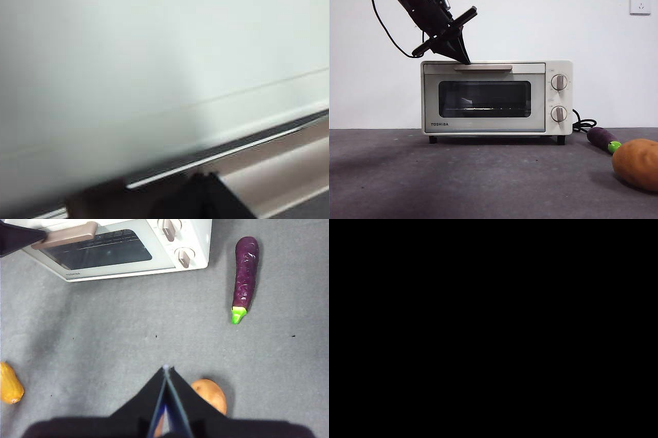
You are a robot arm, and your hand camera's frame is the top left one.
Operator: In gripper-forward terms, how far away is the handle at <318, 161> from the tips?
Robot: about 38 millimeters
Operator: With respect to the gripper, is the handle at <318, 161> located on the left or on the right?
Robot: right
